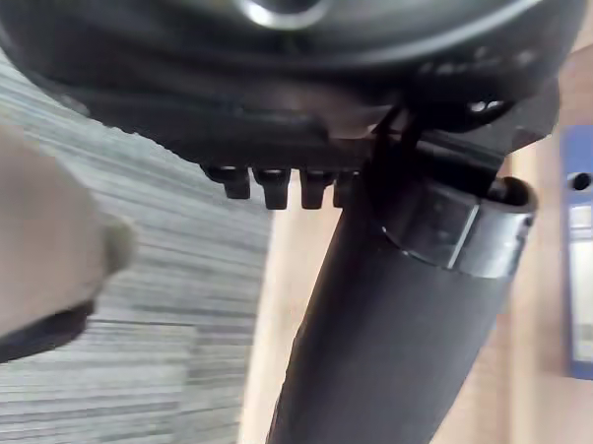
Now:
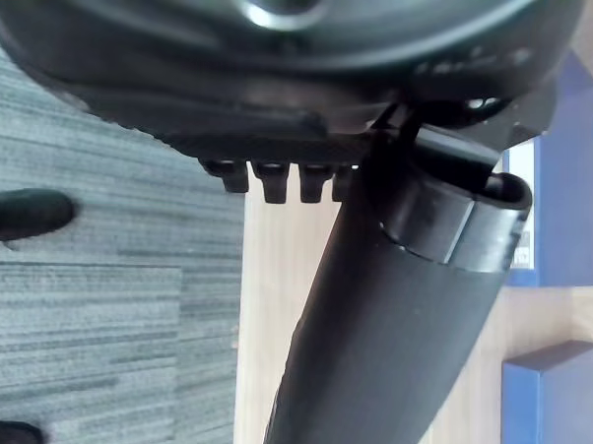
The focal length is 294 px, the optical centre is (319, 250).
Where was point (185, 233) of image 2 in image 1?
[204, 289]
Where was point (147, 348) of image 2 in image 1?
[143, 422]
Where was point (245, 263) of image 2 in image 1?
[258, 325]
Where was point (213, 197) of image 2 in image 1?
[237, 252]
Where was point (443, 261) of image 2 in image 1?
moved
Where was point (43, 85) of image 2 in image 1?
on the gripper
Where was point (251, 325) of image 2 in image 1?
[262, 397]
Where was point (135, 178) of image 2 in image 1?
[163, 227]
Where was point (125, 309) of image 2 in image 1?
[127, 374]
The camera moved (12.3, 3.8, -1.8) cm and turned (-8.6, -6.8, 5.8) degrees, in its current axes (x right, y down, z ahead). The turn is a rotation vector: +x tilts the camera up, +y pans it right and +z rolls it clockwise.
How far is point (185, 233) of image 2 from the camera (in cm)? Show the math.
Same point in image 1: (204, 289)
Lens distortion: small
Corrected for the turn = (204, 289) rotated by (8.6, 6.8, -5.8) degrees = (246, 253)
Parallax in x = 246 - 185 = 61 px
Pixels from centre = 246 - 319 = -73 px
Depth = (focal length × move right - pixels from centre × move ahead) / parallax = (294 × 12.3 - (-73) × (-1.8)) / 61 = (3616.2 - 131.4) / 61 = 3484.8 / 61 = 57.1 cm
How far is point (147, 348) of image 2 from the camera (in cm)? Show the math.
Same point in image 1: (143, 422)
Lens distortion: small
Corrected for the turn = (143, 422) rotated by (8.6, 6.8, -5.8) degrees = (211, 373)
Parallax in x = 211 - 147 = 64 px
Pixels from centre = 211 - 319 = -108 px
Depth = (focal length × move right - pixels from centre × move ahead) / parallax = (294 × 12.3 - (-108) × (-1.8)) / 64 = (3616.2 - 194.4) / 64 = 3421.8 / 64 = 53.5 cm
